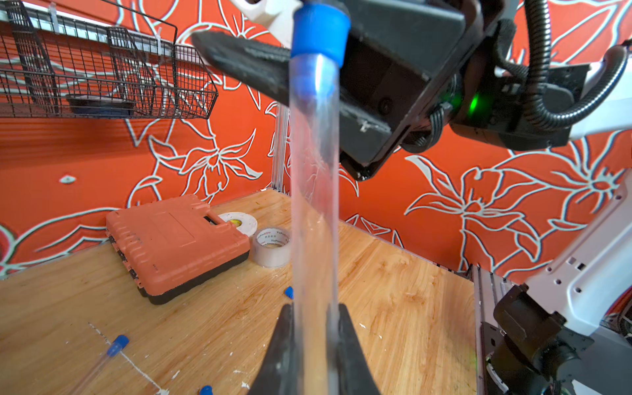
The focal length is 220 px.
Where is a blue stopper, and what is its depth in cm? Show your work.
Location: (321, 23)
Opposite edges: (293, 28), (347, 38)
Span in the image = sqrt((347 - 293)**2 + (38 - 28)**2) = 55 px
Real span ~ 1.7 cm
Distance from the camera = focal length * real span / span in the image = 220 * 1.7 / 55 = 6.8 cm
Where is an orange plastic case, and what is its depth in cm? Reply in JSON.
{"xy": [176, 244], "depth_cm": 42.8}
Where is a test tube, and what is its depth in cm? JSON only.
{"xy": [314, 66], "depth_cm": 6.6}
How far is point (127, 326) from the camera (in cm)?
33.7
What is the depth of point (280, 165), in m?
0.915
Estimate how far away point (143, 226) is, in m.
0.457
